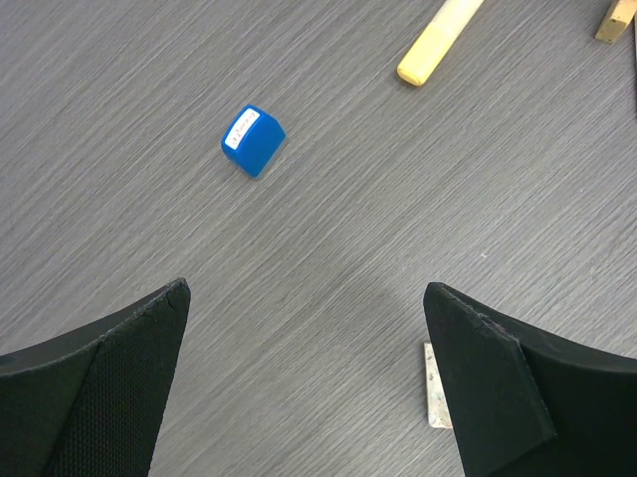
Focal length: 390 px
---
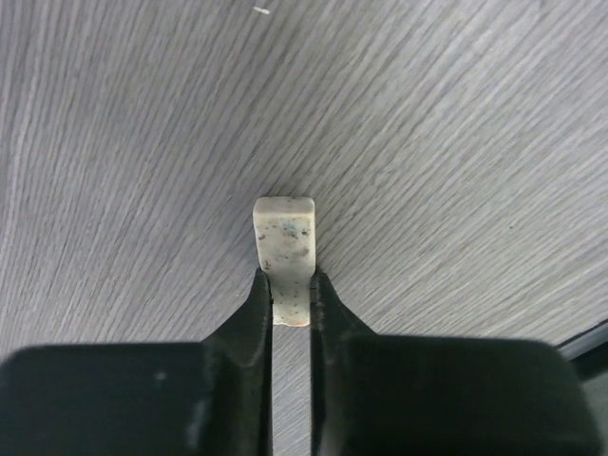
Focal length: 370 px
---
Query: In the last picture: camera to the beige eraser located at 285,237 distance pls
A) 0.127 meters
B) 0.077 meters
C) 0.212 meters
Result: A
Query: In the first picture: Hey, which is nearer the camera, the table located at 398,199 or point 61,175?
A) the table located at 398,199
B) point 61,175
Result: A
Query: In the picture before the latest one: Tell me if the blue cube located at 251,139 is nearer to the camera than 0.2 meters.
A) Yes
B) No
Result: B
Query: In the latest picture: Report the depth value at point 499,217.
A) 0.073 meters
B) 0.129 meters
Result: B
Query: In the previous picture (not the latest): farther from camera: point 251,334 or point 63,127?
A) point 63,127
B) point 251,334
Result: A
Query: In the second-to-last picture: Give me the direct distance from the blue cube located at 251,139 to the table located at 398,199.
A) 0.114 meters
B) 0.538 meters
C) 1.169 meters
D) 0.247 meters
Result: A
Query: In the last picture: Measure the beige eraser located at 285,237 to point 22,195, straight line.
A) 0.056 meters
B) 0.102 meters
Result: B
